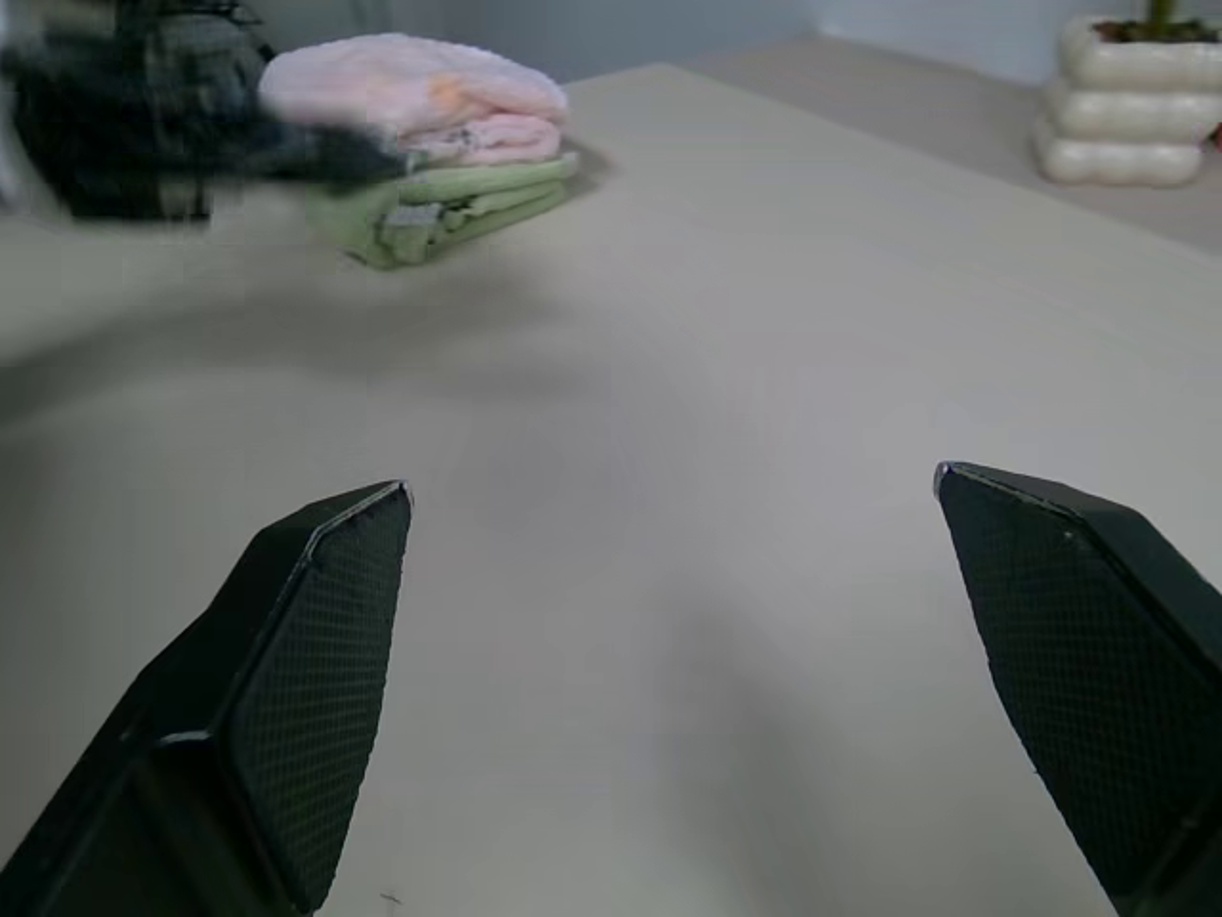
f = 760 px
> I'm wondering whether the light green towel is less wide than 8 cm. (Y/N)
Y.
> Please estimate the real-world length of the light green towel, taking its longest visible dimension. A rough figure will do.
15 cm.
